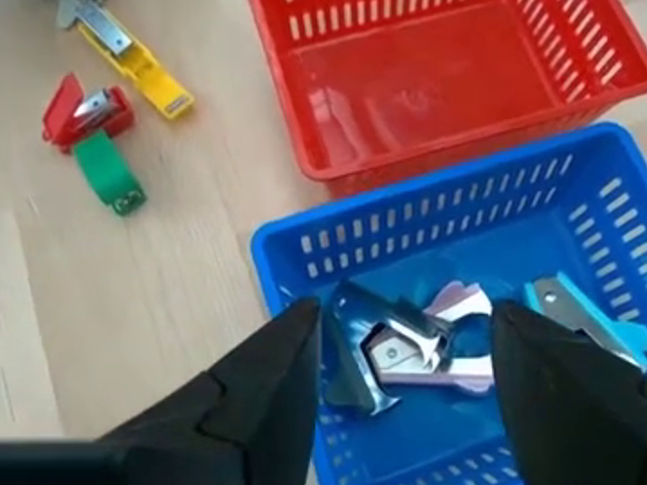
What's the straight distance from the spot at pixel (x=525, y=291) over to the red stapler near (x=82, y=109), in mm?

around 219 mm

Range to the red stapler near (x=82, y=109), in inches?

around 10.8 in

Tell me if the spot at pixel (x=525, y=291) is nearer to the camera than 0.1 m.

no

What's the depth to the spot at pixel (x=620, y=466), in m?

around 0.063 m

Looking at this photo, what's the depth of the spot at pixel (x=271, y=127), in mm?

around 291 mm

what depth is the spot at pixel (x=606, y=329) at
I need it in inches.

around 9.2 in

